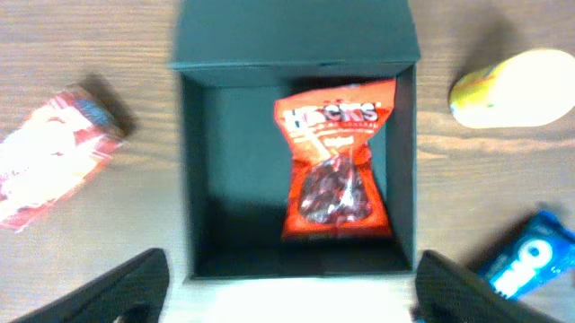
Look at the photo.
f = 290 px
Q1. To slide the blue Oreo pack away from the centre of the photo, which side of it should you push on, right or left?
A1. left

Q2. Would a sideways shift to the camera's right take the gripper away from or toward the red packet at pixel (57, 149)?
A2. away from

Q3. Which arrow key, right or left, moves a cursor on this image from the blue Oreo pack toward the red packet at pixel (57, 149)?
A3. left

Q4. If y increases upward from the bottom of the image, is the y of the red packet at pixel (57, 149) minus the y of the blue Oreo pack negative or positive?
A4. positive

